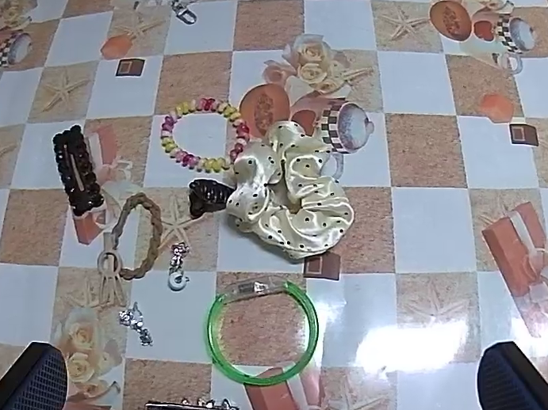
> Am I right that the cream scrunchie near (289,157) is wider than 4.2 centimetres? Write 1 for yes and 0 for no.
1
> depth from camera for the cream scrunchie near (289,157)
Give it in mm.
336
